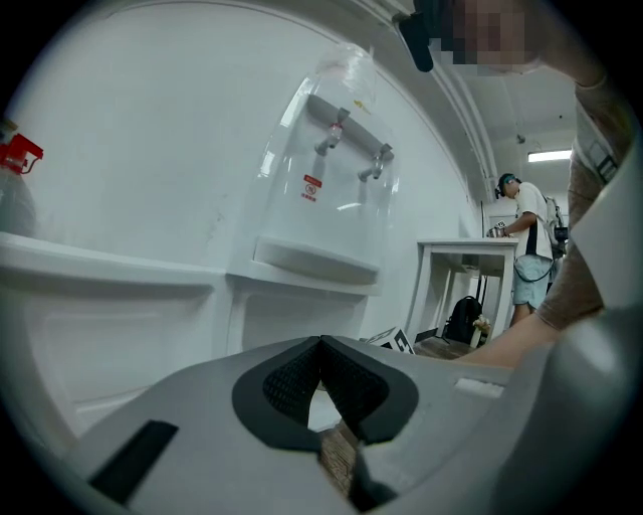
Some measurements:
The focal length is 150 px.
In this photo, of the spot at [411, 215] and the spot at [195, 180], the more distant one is the spot at [411, 215].
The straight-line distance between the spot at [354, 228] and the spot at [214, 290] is 10.3 in.
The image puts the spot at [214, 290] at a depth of 6.4 in.
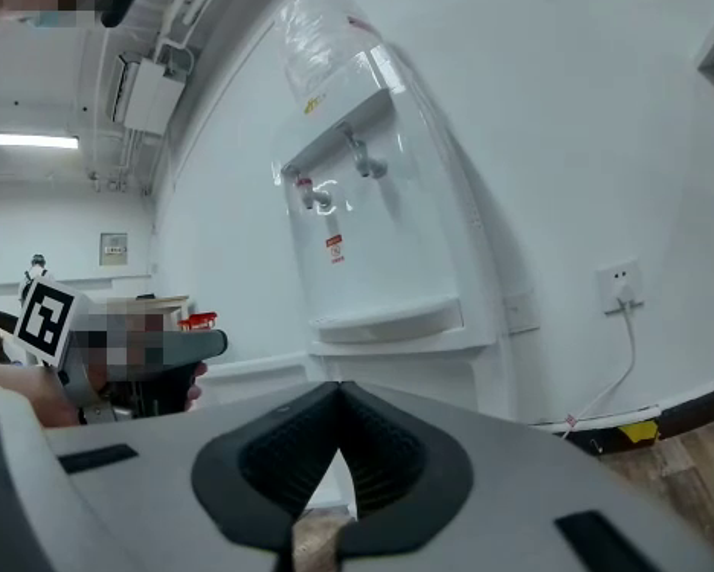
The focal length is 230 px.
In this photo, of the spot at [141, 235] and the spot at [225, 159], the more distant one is the spot at [141, 235].
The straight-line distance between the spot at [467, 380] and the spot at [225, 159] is 63.9 in.
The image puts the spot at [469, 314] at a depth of 9.3 in.
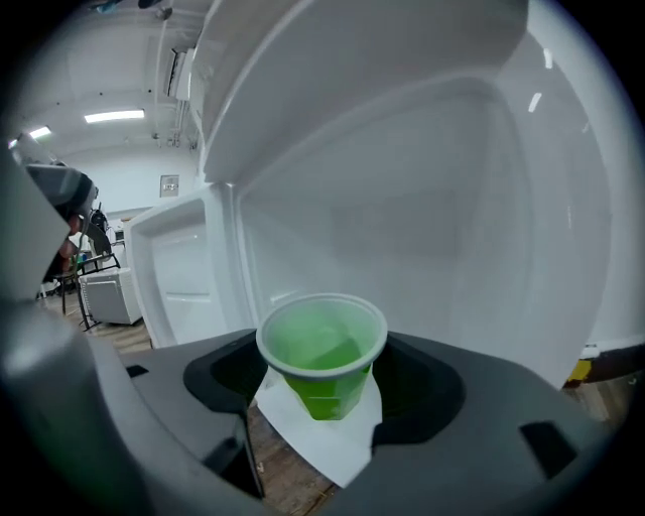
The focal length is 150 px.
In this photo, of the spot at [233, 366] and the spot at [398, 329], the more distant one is the spot at [398, 329].
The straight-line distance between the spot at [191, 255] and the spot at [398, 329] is 14.5 in.
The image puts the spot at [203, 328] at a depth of 9.3 in.
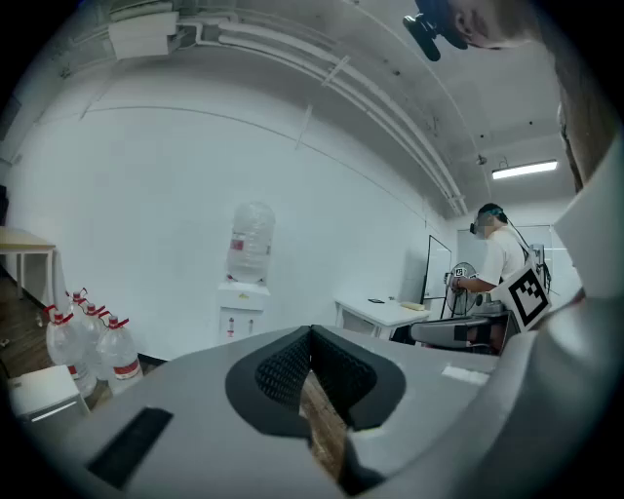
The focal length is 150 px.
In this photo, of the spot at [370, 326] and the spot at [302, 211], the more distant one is the spot at [370, 326].
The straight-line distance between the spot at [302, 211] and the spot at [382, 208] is 45.3 in.
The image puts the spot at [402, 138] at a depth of 59.4 in.
